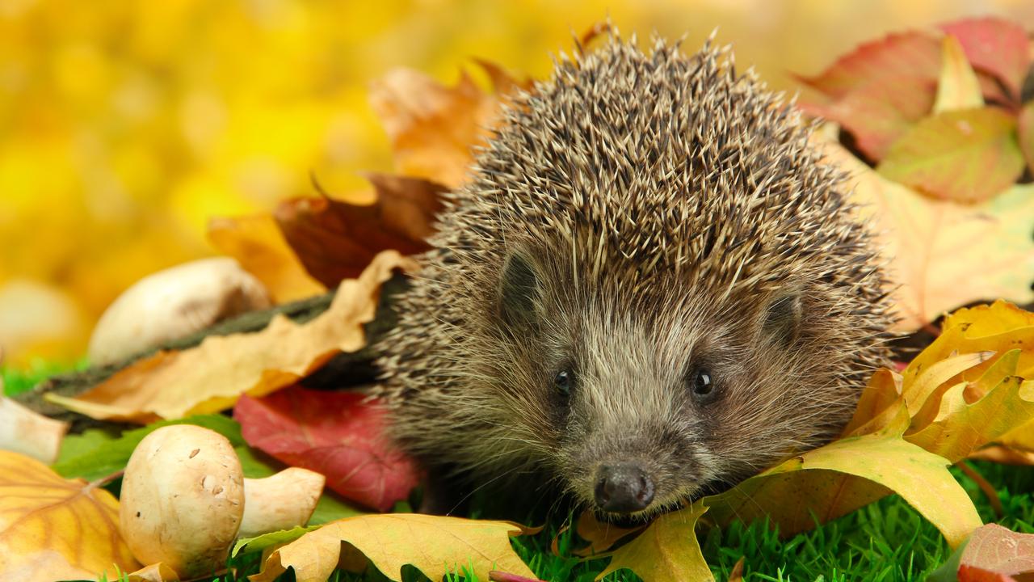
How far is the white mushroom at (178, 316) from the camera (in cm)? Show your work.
Opposite edges: (87, 350), (264, 286)
Actual span: about 4.6 cm
Span in the image = sqrt((264 - 87)^2 + (350 - 286)^2) = 188 px
Focal length: about 3450 px
Distance from the camera = focal length * actual span / span in the image = 3450 * 4.6 / 188 = 84.4 cm
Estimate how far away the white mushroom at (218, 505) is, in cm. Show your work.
Opposite edges: (119, 495), (320, 495)
Actual span: about 4.1 cm
Span in the image = 320 - 119 = 201 px
Distance from the camera = focal length * actual span / span in the image = 3450 * 4.1 / 201 = 70.4 cm
